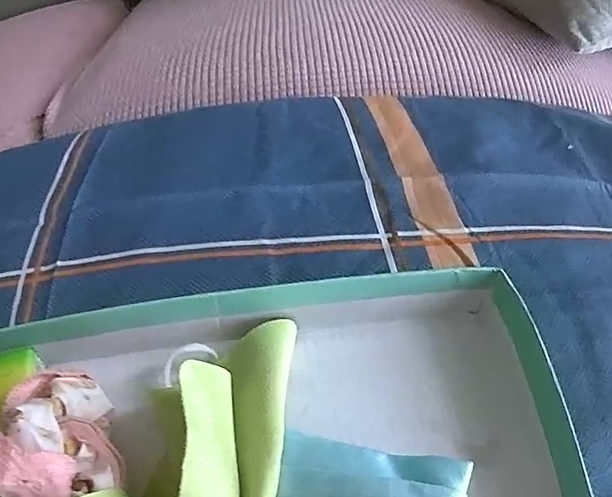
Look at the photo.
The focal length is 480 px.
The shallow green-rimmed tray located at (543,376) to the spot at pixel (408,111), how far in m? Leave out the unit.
0.230
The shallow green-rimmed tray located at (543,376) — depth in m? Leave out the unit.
0.165
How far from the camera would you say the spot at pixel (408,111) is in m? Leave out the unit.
0.340
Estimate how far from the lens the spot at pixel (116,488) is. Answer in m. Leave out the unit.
0.129
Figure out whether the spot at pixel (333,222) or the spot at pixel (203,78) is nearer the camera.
spot at pixel (333,222)
